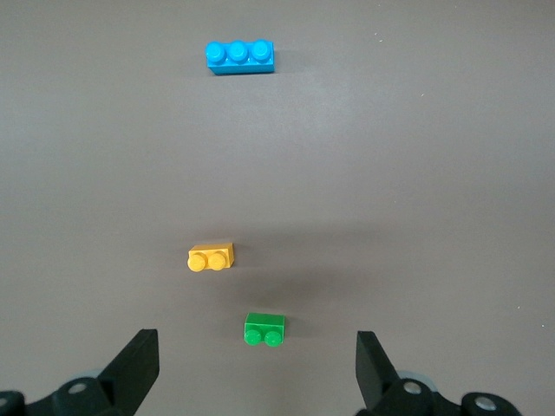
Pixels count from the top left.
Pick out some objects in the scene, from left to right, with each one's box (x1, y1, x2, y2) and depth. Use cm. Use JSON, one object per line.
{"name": "yellow toy brick", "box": [187, 243, 234, 272], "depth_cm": 51.9}
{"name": "blue toy brick", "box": [206, 39, 275, 75], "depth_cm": 47.0}
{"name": "green toy brick", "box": [244, 313, 285, 347], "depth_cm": 53.5}

